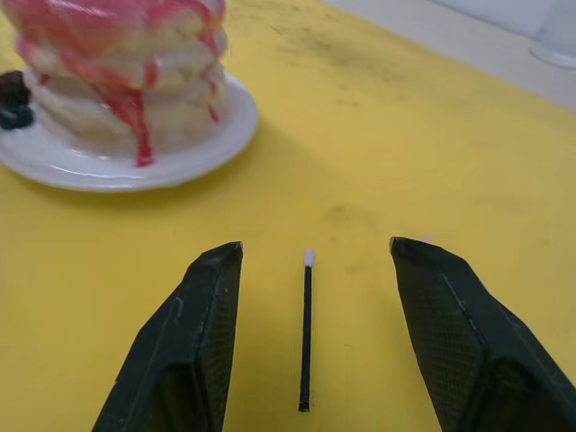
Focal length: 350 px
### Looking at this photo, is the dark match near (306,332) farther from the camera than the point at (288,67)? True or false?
false

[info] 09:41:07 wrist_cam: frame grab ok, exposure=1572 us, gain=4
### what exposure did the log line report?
1572 us

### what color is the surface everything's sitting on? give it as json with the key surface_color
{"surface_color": "yellow"}

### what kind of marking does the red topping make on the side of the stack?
it runs down the side in uneven, glossy-looking drips.

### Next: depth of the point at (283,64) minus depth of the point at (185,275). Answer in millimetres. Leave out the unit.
183

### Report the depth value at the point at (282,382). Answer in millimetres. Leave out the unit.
101

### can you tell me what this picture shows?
a thin black stick with a white tip lies between two dark gripper fingers on a yellow surface, with a stack of what looks like pancakes with red topping on a white plate behind it.

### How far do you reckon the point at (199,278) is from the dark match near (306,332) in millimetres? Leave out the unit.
49

